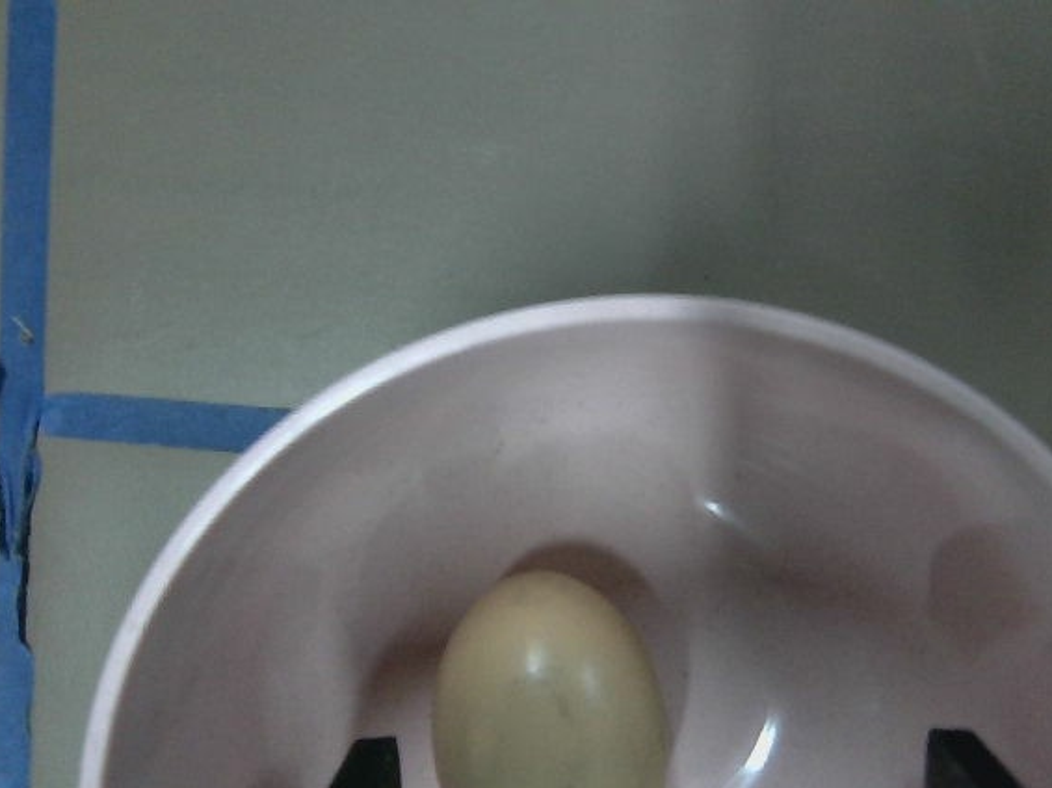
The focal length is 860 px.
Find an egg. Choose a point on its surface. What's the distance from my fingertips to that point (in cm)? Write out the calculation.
Where the fingertips would meet: at (656, 757), depth ≈ 16.0 cm
Egg: at (551, 723), depth ≈ 14.5 cm
Ahead = object depth − fingertip depth = 14.5 − 16.0 = -1.5 cm
Right of the fingertips ≈ -1.9 cm
Down from the fingertips ≈ -1.1 cm
Total distance = √(ahead² + right² + down²) = √((-1.5)² + (-1.9)² + (-1.1)²) = 2.7 cm
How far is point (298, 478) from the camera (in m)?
0.121
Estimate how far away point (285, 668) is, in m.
0.149
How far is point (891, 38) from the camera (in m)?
0.172
